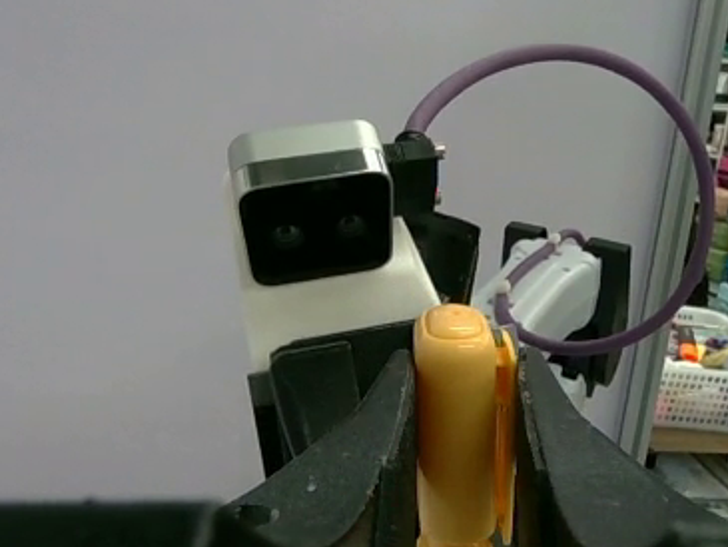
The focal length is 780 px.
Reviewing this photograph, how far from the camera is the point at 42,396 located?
2.555 feet

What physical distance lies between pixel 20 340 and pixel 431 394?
2.326 feet

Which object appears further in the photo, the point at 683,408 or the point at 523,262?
the point at 683,408

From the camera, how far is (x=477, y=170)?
2.492 feet

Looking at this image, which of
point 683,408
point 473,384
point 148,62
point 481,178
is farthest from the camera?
point 683,408

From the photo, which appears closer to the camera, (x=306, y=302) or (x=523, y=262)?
(x=306, y=302)

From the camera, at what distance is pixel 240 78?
2.377 feet

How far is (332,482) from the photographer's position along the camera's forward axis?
0.288ft

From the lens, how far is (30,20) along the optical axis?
2.302 ft

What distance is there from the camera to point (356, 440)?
10.1 centimetres

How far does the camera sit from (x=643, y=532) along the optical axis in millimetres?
66

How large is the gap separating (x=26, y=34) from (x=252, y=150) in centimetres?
57.6

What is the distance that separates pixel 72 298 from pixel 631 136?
0.558m

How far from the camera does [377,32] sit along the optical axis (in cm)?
72.3

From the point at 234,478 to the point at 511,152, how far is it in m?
0.428

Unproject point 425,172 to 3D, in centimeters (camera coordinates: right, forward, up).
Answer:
(1.8, 22.8, 2.9)

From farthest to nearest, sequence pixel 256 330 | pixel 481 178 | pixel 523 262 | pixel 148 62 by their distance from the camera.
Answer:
pixel 481 178, pixel 148 62, pixel 523 262, pixel 256 330

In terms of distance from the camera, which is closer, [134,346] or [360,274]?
[360,274]

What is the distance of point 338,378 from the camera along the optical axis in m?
0.211

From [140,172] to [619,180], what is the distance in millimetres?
460

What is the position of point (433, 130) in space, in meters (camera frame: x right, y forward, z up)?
(0.068, 0.748, 0.137)

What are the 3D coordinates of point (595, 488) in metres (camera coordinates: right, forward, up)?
(0.025, 0.081, -0.023)

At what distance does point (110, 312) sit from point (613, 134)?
51.4 cm
